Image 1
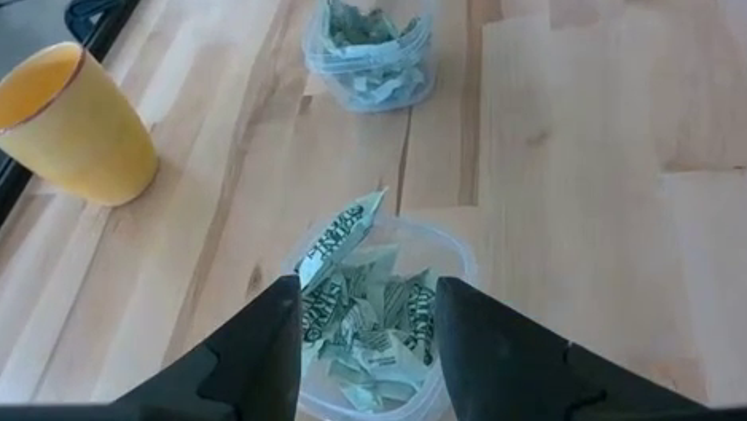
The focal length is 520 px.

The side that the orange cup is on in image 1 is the left.
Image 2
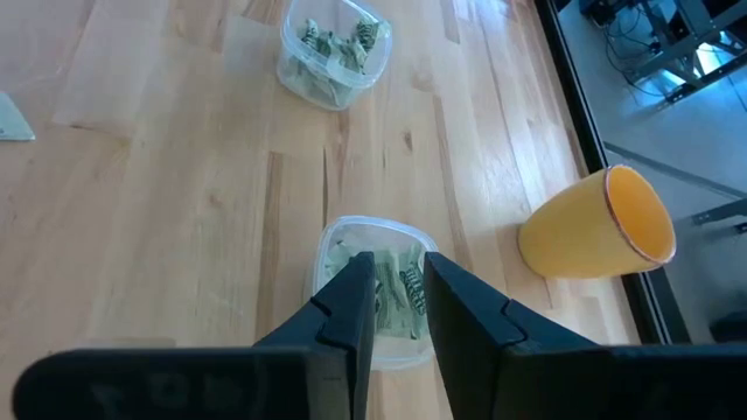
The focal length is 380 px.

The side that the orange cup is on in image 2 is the right.
